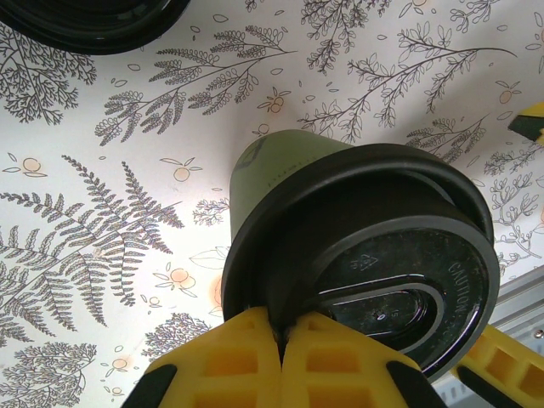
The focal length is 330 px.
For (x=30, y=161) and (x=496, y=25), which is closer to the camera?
(x=30, y=161)

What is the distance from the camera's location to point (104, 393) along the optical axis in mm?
234

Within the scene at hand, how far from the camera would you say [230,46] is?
0.541 feet

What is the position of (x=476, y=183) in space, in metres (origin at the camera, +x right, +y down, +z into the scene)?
(0.143, -0.015, 0.233)

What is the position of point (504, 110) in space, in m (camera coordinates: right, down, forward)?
(0.150, -0.062, 0.215)

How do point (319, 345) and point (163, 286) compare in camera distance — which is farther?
point (163, 286)

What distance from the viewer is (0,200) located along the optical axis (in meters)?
0.169

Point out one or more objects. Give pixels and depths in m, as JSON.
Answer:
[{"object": "round black plastic lid", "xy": [382, 263], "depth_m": 0.085}, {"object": "fern-and-flower printed tabletop", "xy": [110, 212], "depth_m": 0.184}]

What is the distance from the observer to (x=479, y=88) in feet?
0.671

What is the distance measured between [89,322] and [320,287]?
18.8cm

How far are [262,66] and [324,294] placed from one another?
130mm

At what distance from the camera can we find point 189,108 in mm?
172

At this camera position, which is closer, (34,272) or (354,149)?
(354,149)

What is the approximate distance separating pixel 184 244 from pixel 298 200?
13.8 cm

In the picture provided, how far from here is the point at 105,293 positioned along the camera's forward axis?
0.203 meters

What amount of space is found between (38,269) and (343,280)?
0.185 metres

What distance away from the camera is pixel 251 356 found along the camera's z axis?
0.070m

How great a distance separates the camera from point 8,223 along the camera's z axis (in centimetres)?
17.4
